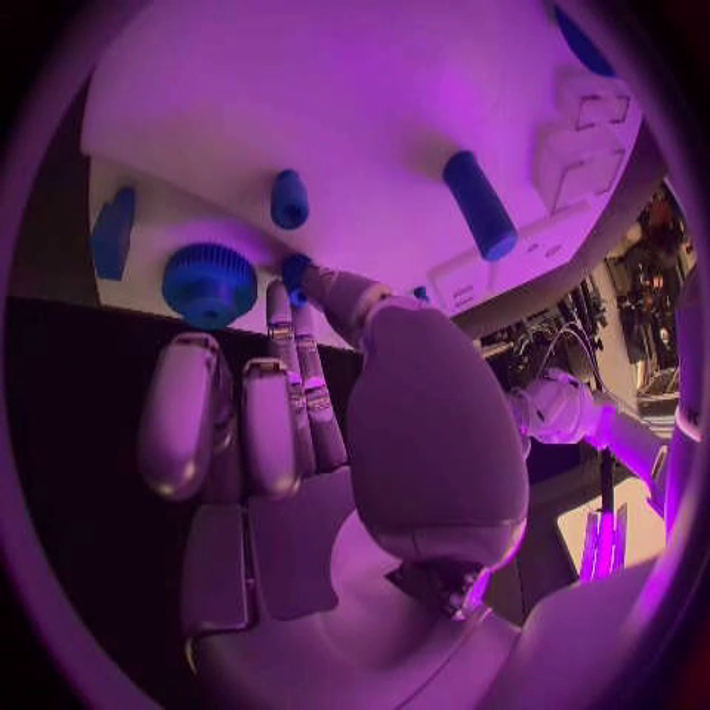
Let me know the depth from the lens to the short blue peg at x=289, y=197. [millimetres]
58
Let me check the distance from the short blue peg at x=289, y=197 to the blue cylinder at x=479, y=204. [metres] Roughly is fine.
0.07
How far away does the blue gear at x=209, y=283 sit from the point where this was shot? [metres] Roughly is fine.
0.09
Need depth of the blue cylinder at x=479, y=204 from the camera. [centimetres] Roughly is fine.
6
